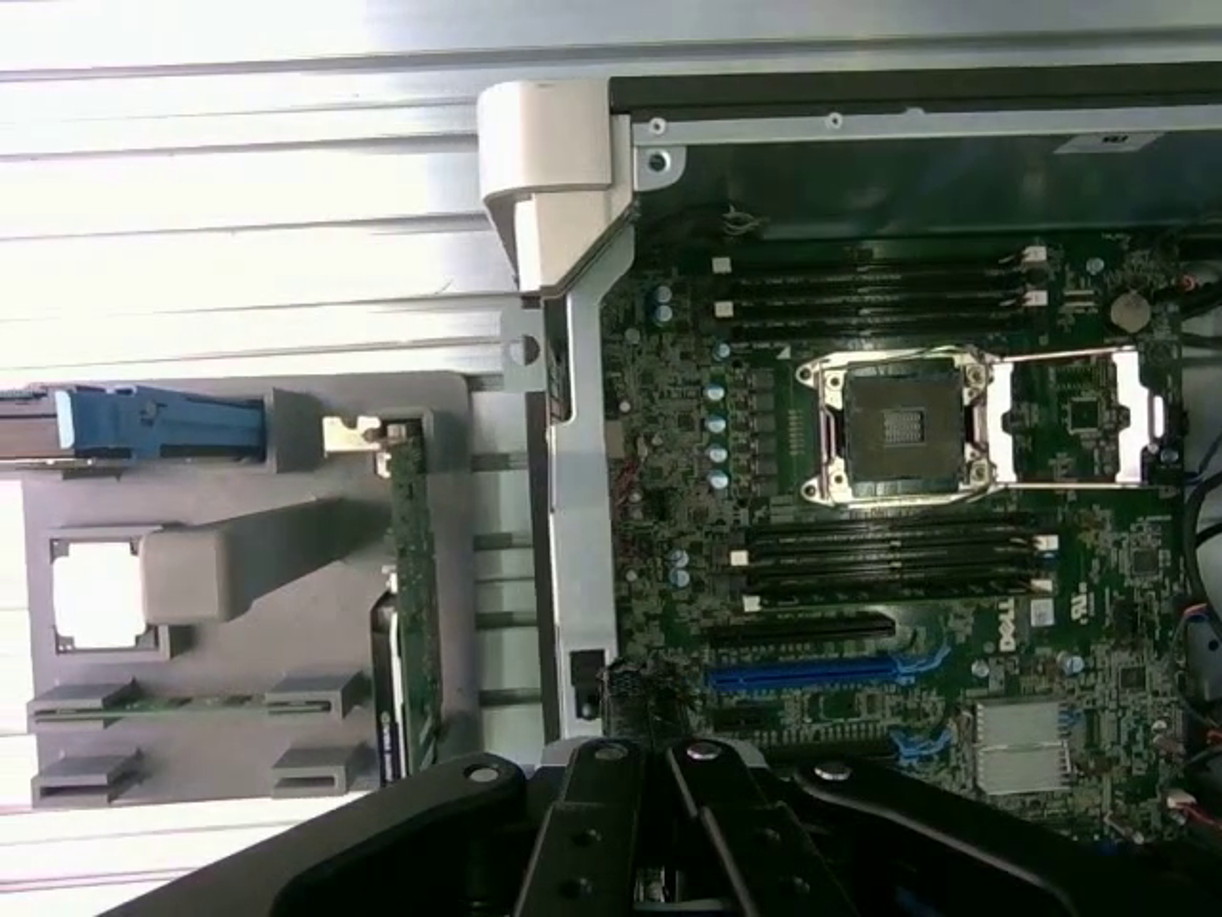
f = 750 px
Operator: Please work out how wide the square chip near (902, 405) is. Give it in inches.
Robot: It's about 2.3 inches across.
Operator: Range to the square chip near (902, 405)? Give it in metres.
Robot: That's 0.360 metres.
